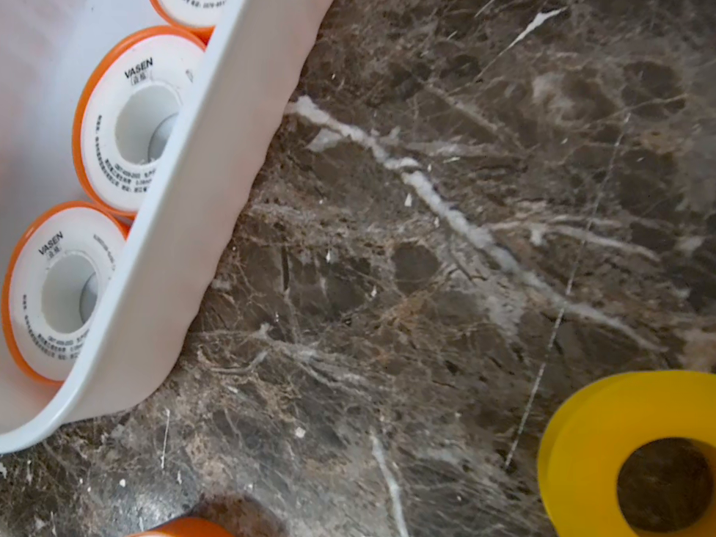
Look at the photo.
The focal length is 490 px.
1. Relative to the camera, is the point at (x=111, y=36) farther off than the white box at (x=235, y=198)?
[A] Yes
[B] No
A
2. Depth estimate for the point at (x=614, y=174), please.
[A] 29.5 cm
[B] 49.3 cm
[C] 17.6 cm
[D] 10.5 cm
C
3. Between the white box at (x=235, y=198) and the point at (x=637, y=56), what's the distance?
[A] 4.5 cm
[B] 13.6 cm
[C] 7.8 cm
B
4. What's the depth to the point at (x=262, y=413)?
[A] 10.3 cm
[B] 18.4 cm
B
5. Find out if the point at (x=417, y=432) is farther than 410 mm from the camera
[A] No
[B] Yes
A
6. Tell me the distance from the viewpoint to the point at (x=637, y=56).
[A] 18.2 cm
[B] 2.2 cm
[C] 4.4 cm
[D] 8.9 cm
A
